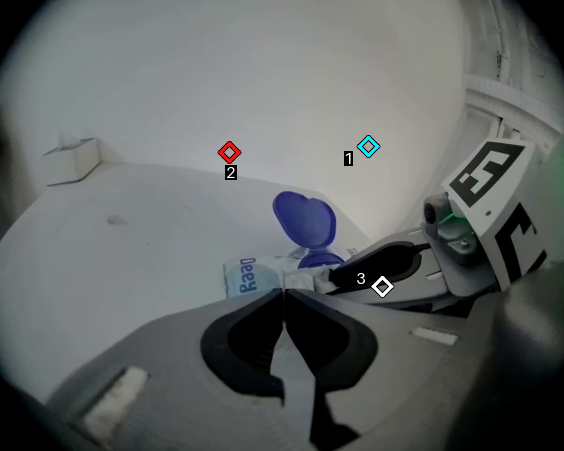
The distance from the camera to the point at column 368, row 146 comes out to 0.460 meters.
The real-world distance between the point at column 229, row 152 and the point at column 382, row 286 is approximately 0.406 meters.
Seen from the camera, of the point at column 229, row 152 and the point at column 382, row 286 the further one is the point at column 229, row 152.
